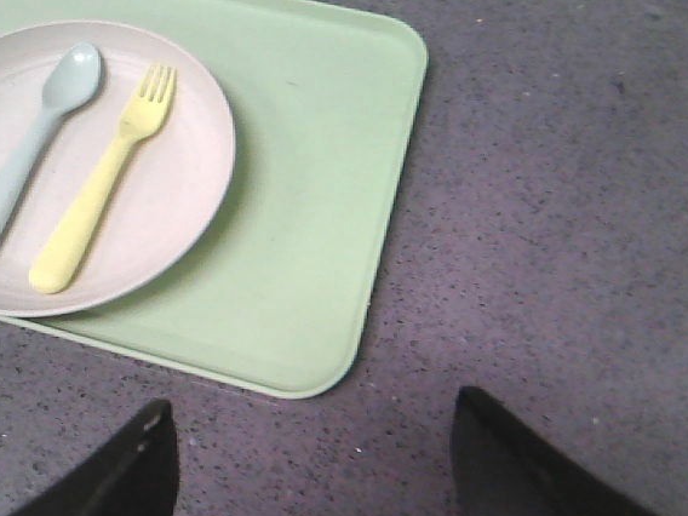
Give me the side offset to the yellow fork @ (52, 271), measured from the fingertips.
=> 14.4 cm left
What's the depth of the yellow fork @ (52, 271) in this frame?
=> 32.3 cm
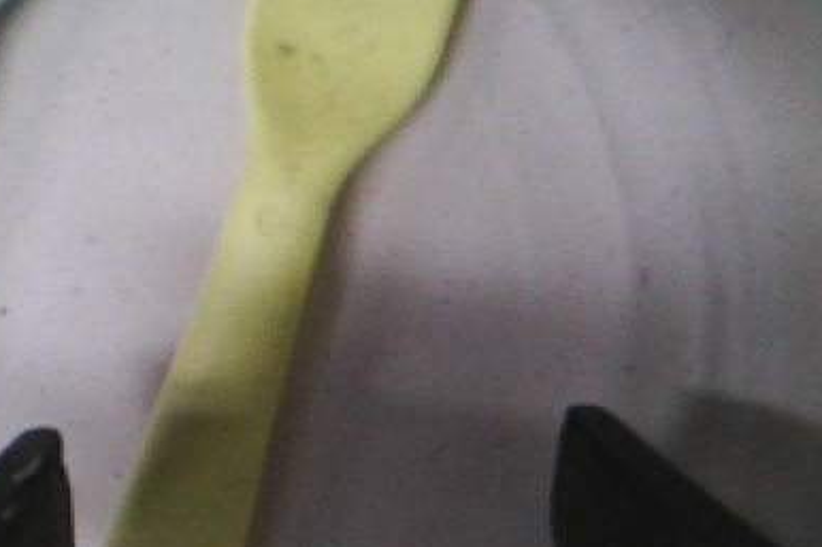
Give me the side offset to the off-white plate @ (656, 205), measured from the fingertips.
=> 4.0 cm right
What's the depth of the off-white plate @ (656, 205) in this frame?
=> 13.1 cm
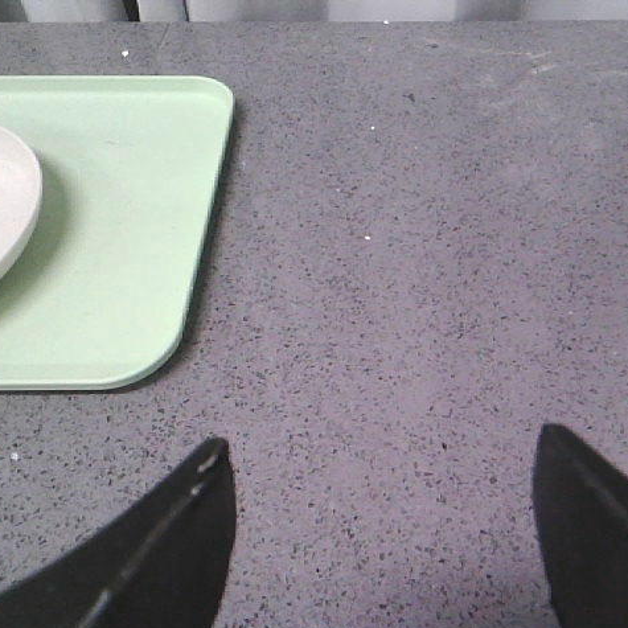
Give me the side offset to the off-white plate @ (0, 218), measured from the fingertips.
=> 23.6 cm left
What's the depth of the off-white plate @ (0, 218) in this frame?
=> 40.1 cm
